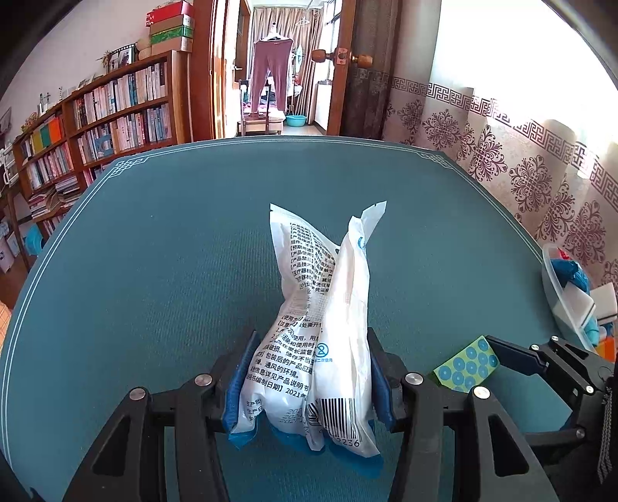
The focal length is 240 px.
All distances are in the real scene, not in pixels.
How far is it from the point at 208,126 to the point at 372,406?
150.1cm

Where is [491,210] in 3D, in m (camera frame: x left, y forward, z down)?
(-0.313, 0.317, -0.107)

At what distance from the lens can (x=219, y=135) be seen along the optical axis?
1292 mm

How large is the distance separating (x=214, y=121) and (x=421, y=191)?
52.62 inches

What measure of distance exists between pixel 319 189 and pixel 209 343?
0.213 m

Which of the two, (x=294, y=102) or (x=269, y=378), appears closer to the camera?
(x=269, y=378)

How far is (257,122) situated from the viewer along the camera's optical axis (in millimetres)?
2668

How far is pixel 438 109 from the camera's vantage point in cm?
50.7

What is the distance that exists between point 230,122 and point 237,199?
2.812m

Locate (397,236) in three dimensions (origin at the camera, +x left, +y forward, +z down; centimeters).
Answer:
(-8.9, 23.1, -3.6)

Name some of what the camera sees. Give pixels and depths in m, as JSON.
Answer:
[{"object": "white packet", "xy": [325, 332], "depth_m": 0.085}]

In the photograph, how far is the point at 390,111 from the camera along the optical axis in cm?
70.4

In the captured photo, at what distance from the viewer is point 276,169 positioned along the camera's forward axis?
11.93 inches

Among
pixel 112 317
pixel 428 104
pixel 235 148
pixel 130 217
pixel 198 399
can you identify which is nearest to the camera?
pixel 198 399

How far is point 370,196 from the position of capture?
0.277m

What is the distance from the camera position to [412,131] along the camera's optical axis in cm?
71.4

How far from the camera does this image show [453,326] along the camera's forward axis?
0.533 feet

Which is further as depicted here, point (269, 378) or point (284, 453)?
point (284, 453)
